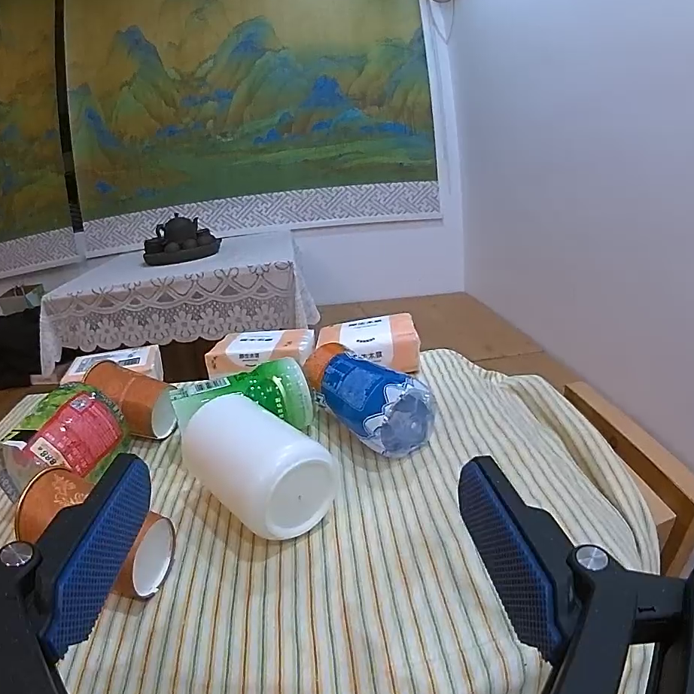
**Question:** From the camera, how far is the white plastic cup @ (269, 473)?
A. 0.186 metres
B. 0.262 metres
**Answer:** B

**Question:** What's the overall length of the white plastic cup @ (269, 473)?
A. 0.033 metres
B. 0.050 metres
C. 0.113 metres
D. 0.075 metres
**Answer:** C

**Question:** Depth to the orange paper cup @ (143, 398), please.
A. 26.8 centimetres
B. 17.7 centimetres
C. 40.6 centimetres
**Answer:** C

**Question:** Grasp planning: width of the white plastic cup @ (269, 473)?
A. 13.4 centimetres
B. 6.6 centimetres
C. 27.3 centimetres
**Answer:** B

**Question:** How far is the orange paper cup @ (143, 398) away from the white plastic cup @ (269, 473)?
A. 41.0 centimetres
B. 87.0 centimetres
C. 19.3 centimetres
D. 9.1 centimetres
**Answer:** C

